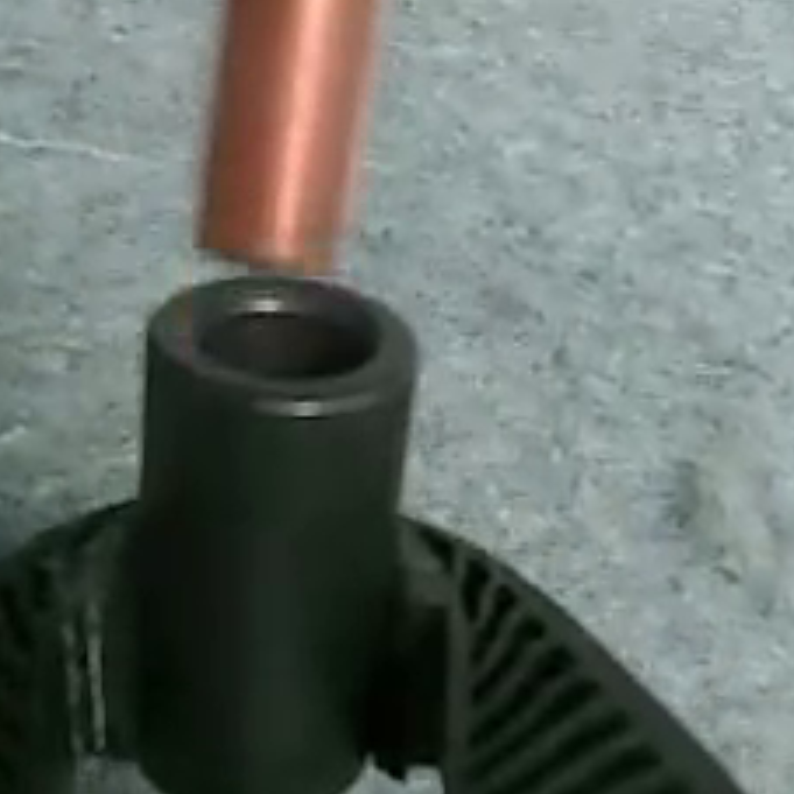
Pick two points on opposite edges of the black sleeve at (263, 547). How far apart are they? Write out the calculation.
True span ≈ 1.9 cm
Edges: (130, 529), (404, 566)
Span in the image = sqrt((404 - 130)^2 + (566 - 529)^2) = 276 px
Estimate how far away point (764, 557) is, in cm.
24.2
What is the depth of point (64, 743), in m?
0.098
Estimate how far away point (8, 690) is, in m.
0.097
